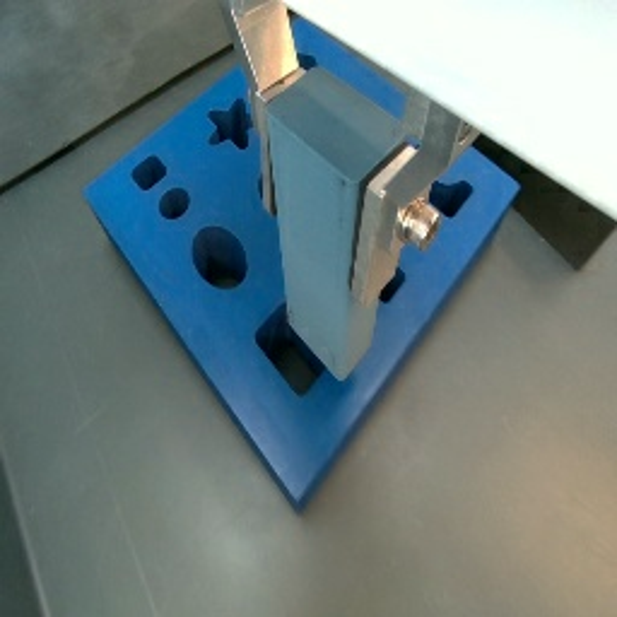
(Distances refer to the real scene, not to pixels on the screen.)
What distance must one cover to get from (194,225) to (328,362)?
0.13m

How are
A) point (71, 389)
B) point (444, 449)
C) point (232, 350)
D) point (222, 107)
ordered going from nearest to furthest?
point (232, 350)
point (444, 449)
point (71, 389)
point (222, 107)

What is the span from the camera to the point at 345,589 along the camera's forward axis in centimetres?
22.2

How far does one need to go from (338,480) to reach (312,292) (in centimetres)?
12.1

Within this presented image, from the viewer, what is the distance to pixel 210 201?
0.27 metres

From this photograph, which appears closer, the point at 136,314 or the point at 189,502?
the point at 189,502

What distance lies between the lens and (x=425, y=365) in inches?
10.77

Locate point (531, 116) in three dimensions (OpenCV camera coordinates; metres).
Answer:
(0.040, -0.025, 0.065)

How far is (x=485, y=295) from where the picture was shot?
29.4 cm

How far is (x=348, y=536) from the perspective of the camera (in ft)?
0.76

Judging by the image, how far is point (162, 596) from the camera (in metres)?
0.22

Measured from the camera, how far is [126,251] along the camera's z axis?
0.838 feet

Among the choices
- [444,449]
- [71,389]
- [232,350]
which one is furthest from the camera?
[71,389]

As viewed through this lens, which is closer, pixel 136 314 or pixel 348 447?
pixel 348 447

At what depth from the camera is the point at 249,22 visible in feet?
0.38

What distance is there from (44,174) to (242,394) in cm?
28.2

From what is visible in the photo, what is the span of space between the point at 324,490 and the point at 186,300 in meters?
0.13

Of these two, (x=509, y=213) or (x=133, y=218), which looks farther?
(x=509, y=213)

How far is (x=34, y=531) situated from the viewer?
237 mm

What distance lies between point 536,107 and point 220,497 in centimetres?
23.2

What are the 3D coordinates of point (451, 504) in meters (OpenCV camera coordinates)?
(0.096, 0.092, 0.238)

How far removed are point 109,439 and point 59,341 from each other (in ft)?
0.26

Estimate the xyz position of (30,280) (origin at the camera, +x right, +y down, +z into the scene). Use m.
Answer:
(-0.223, -0.019, 0.308)
